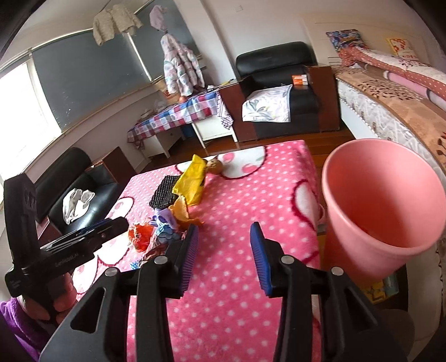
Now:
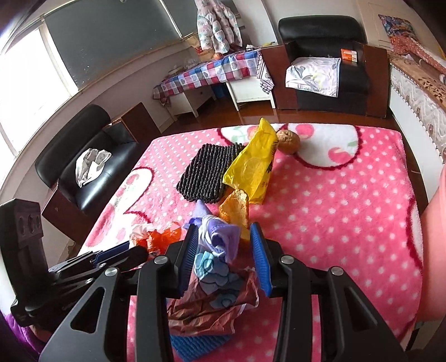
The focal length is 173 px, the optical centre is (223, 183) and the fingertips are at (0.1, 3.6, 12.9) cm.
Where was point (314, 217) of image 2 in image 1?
[226, 206]
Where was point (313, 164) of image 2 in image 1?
[231, 177]
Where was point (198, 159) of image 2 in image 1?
[162, 185]
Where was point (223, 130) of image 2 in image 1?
[178, 165]
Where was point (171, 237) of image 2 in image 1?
[147, 227]
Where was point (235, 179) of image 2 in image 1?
[179, 190]
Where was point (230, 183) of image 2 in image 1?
[176, 192]
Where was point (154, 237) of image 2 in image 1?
[137, 226]
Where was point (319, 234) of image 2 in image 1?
[229, 214]
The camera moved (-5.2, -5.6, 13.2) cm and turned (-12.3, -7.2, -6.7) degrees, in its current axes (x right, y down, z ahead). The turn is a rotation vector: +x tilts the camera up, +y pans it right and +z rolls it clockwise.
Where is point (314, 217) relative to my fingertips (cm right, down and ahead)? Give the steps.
Match in image 1: (226, 206)
Lens distortion: too large to triangulate
Estimated depth ≈ 15.5 cm
Right of the camera ≈ 9.2 cm
Down from the camera ≈ 3.4 cm
From the fingertips = (right, down, depth) − fingertips = (9.2, 3.4, 15.5) − (0.1, 3.6, 12.9) = (9.1, -0.2, 2.6) cm
Between the fingers? no
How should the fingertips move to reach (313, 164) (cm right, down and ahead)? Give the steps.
Match in image 1: (231, 177)
Lens distortion: too large to triangulate
Estimated depth ≈ 19.7 cm
Right of the camera ≈ 11.4 cm
Down from the camera ≈ -2.5 cm
From the fingertips = (right, down, depth) − fingertips = (11.4, -2.5, 19.7) − (0.1, 3.6, 12.9) = (11.3, -6.1, 6.8) cm
Between the fingers? no
